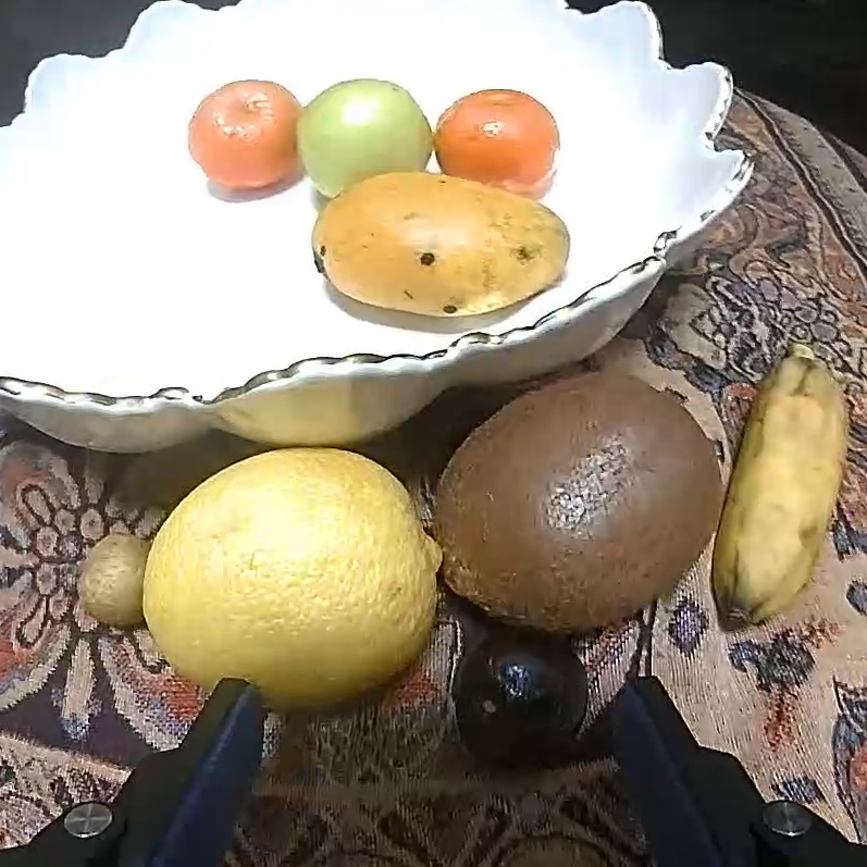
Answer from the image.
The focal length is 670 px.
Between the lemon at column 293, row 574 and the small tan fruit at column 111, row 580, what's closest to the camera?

lemon

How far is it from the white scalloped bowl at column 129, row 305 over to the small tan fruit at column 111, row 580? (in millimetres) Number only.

111

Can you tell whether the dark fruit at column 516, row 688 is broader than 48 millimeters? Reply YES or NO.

NO

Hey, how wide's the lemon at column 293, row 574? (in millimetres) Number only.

57

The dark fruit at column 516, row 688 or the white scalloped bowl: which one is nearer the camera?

dark fruit

